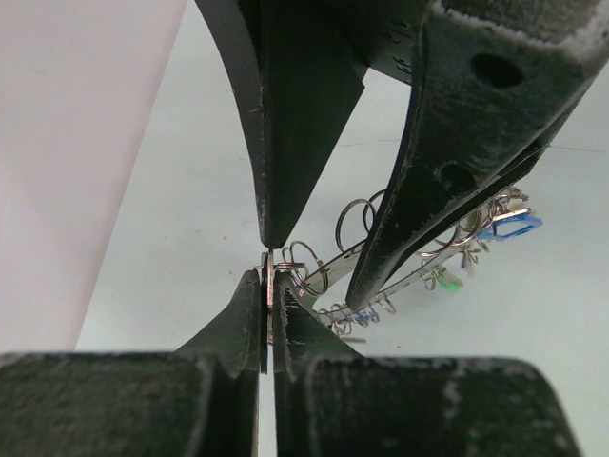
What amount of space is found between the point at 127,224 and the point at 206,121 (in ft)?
0.687

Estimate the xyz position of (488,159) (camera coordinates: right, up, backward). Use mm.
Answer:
(33, 13, -77)

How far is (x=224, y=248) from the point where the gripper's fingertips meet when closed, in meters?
0.379

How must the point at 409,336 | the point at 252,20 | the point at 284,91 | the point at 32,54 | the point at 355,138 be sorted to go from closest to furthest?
the point at 252,20
the point at 284,91
the point at 409,336
the point at 355,138
the point at 32,54

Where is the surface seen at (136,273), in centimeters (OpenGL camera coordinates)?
(-25.3, -6.8, -59.7)

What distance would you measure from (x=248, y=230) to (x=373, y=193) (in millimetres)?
163

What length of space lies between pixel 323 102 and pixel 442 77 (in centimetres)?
7.0

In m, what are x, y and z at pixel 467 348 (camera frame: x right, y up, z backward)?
(0.134, -0.100, -0.349)

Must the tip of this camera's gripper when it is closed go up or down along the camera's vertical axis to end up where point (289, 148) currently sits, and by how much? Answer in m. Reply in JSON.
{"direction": "up", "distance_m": 0.044}

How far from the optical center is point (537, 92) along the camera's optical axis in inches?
2.26

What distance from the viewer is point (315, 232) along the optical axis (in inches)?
17.71

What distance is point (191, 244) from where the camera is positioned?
549 millimetres

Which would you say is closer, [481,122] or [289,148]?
[481,122]

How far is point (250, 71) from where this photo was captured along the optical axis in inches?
4.09

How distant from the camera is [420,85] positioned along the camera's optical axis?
0.072 metres

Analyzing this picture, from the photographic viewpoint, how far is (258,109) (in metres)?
0.112

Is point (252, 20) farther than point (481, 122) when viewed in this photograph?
Yes

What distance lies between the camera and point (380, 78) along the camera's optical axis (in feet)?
1.476

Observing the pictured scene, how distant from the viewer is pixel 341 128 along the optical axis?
152mm

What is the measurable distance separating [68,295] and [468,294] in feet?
1.899

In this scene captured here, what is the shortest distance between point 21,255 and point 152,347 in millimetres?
233

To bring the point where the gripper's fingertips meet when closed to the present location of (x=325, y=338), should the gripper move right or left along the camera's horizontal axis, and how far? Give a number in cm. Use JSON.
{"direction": "right", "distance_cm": 1.7}

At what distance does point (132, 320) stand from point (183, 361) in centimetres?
61.0

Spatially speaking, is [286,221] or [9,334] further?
[9,334]

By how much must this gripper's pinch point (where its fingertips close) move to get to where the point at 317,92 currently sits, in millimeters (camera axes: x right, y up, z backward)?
(17, 61, 23)

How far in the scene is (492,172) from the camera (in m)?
0.080

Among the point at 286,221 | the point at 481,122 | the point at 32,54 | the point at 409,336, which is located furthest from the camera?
the point at 32,54
